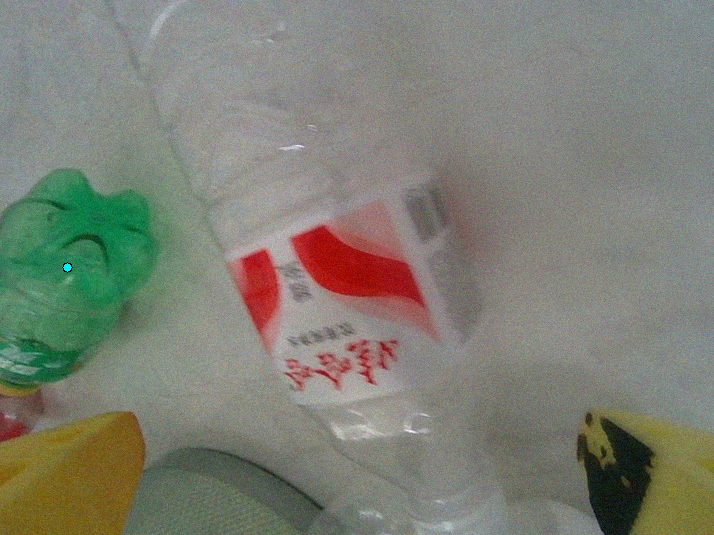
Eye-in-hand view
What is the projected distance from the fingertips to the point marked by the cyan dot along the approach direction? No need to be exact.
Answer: 10 centimetres
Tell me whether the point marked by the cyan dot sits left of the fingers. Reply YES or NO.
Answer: YES
